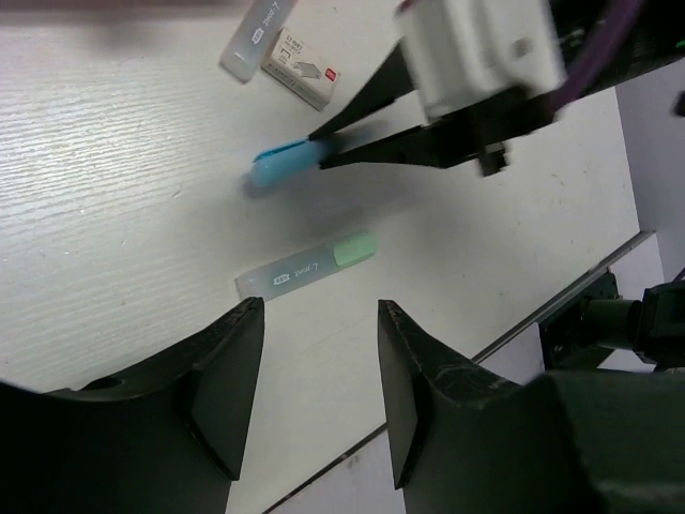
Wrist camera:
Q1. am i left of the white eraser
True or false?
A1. False

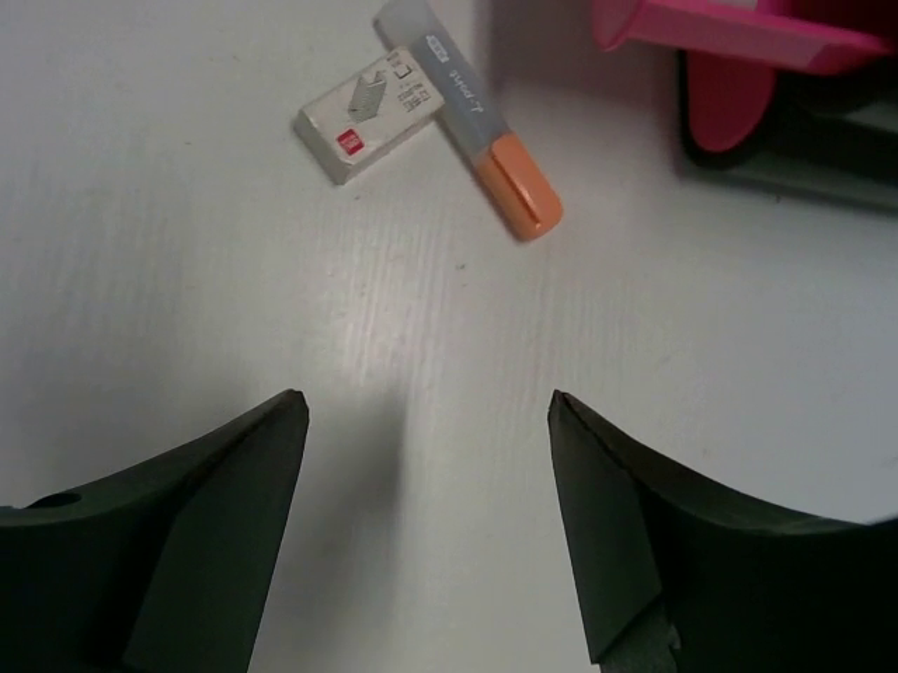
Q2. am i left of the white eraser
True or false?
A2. False

